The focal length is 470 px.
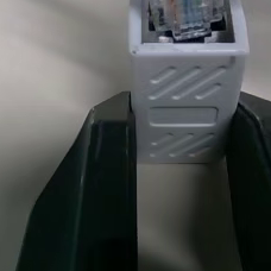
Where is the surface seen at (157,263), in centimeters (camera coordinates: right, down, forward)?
(0.4, 2.4, 9.0)

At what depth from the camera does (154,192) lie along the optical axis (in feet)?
0.32

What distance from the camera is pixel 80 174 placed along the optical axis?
70mm

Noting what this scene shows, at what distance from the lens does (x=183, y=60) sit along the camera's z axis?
0.08 m

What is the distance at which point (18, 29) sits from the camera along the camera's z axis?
0.12 m

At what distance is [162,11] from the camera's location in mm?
78

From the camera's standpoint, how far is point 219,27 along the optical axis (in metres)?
0.08

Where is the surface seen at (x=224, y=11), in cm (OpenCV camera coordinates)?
(1.6, -2.2, 8.0)

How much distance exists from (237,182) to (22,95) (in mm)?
54

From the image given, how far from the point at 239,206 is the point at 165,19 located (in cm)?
3.5

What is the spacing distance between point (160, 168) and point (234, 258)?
2.3 centimetres

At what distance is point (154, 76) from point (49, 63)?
4.3 centimetres

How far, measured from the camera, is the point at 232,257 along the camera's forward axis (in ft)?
0.30

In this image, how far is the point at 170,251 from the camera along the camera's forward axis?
9.1cm

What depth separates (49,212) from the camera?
2.65 inches

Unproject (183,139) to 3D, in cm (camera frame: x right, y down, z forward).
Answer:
(0.9, 0.1, 9.3)

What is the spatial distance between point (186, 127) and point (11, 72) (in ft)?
0.16
